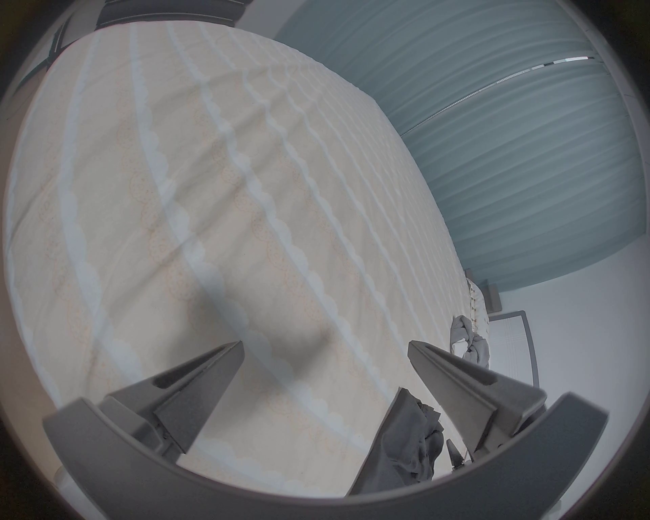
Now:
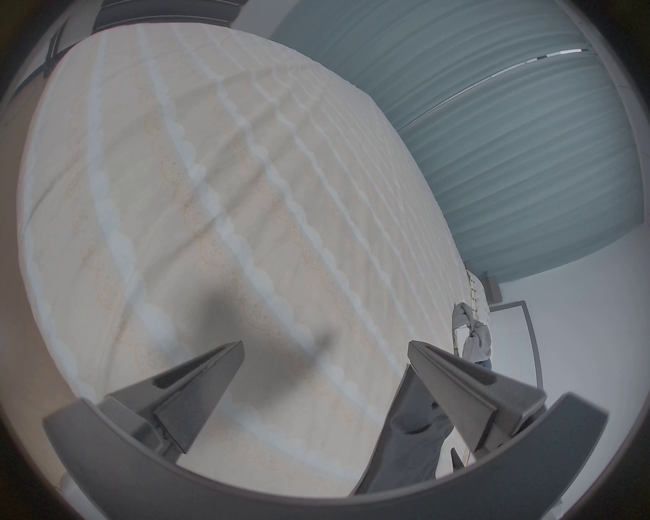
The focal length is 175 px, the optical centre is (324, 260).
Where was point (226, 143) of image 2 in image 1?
[203, 153]
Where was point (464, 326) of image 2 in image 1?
[462, 340]
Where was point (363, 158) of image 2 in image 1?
[362, 164]
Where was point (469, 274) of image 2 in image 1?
[469, 283]
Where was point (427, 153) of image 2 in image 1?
[430, 159]
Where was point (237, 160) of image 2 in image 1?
[213, 172]
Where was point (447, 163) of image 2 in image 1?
[450, 169]
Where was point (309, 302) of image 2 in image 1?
[290, 334]
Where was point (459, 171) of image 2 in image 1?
[462, 177]
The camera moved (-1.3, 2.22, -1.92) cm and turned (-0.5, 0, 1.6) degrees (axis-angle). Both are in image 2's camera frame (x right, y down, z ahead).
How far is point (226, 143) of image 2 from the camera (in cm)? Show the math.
Same point in image 1: (203, 153)
Lens distortion: too large to triangulate
Depth ≈ 13.8 cm
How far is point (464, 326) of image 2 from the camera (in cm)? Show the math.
Same point in image 1: (462, 340)
Lens distortion: too large to triangulate
Depth ≈ 47.0 cm
